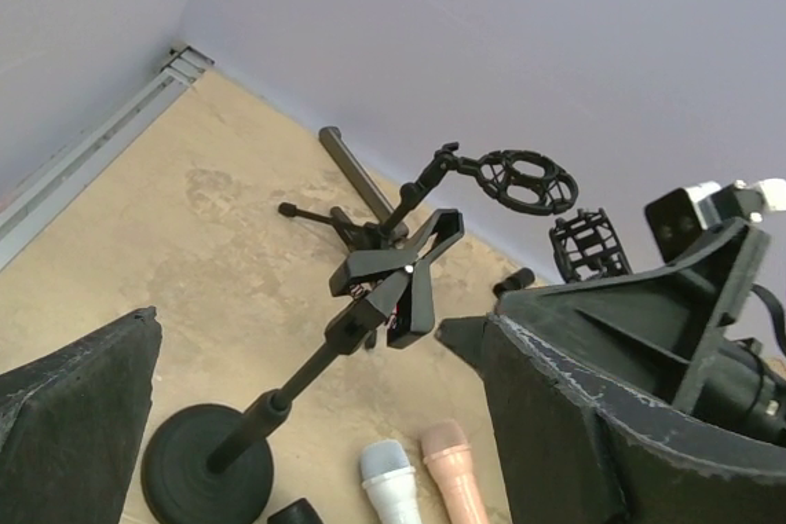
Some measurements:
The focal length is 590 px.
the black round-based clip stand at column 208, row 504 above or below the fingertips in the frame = below
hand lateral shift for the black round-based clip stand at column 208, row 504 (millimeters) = left: 106
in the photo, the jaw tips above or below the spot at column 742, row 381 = above
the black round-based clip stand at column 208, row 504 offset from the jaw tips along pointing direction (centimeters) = 6.5
